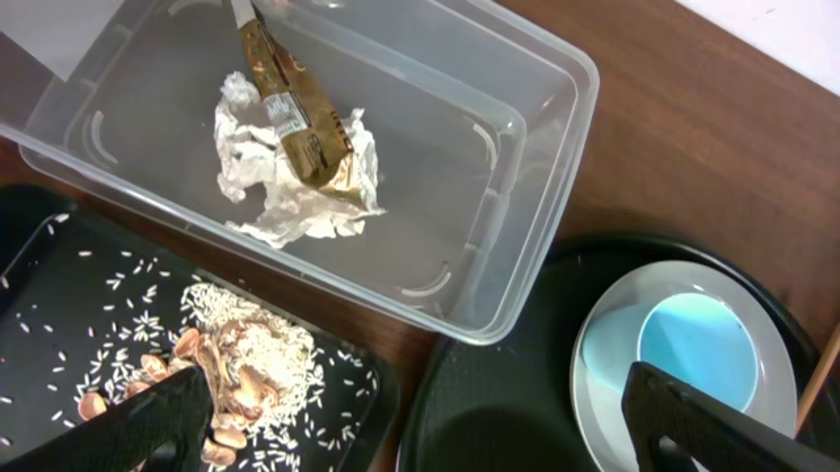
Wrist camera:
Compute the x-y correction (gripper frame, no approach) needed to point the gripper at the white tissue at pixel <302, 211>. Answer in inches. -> 2.9 inches to the left; 1.2 inches down
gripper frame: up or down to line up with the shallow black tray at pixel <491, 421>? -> Down
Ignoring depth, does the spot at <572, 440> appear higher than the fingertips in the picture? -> No
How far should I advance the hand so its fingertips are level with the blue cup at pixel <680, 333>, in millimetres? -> 157 millimetres
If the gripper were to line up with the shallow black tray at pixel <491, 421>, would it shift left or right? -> Right
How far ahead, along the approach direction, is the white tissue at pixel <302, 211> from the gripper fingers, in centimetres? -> 17.2 centimetres
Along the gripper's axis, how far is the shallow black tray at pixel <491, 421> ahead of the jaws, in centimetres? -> 14.7 centimetres
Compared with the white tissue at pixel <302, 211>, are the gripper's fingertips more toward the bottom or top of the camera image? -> Bottom
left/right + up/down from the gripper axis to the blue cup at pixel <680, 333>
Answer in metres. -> 0.175 metres to the right; 0.112 metres down
